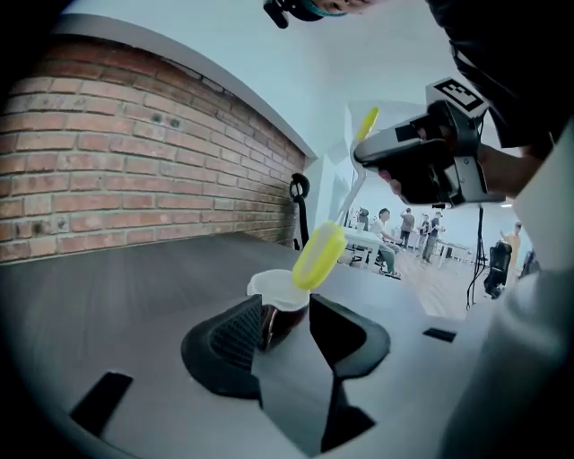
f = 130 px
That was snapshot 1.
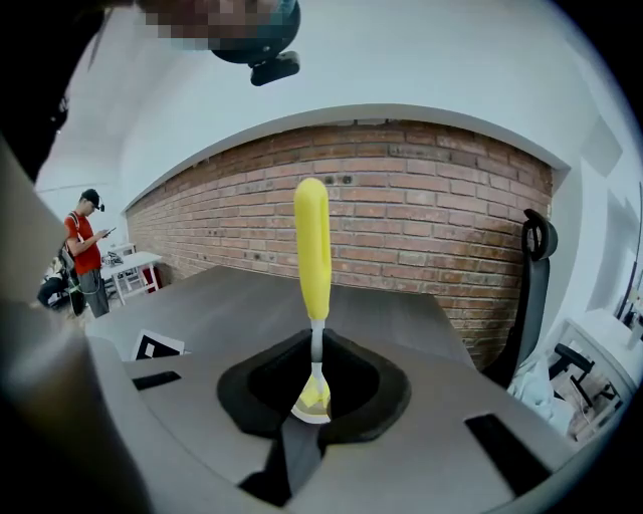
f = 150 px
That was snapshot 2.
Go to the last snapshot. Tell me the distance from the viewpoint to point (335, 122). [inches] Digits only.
19.5
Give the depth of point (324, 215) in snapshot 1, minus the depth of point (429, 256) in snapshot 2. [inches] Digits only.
33.5
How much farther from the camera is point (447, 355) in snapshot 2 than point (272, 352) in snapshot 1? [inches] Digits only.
5.2
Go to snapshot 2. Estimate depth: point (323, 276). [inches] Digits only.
3.7
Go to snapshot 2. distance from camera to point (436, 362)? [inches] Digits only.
10.1
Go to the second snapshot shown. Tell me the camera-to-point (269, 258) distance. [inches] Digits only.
29.4
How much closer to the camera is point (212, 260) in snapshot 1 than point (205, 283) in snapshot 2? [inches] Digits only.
10.7
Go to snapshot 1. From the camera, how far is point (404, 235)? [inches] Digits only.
155.9
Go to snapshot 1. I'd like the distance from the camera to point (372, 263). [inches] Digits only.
42.4
